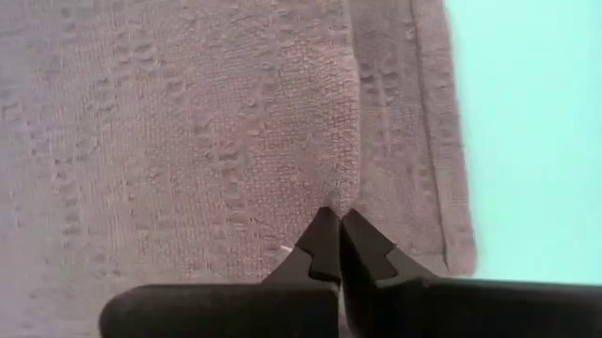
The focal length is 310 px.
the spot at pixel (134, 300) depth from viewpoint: 3.4 cm
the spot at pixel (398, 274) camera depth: 6.1 cm
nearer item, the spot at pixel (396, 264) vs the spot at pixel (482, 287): The spot at pixel (482, 287)
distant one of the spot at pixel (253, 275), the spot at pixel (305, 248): The spot at pixel (253, 275)
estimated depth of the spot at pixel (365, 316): 6.7 cm
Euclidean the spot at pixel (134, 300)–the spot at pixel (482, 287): 4.1 cm
